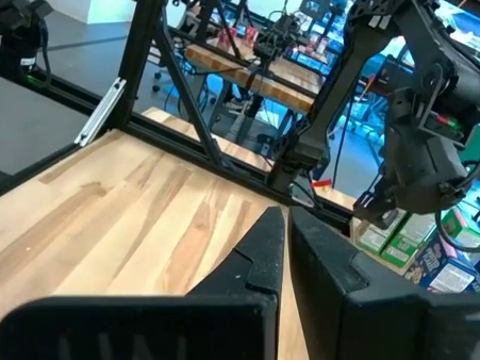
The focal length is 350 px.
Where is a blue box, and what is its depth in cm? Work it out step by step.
Location: (442, 271)
Edge pixels: (419, 252), (466, 286)
Apparent size = sqrt((466 - 419)**2 + (286 - 252)**2) = 58 px
True size ~ 8.0 cm
Distance = focal length * true size / apparent size = 350 * 8.0 / 58 = 48.3 cm
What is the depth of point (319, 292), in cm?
7.2
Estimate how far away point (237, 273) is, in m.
0.066
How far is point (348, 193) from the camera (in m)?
2.901
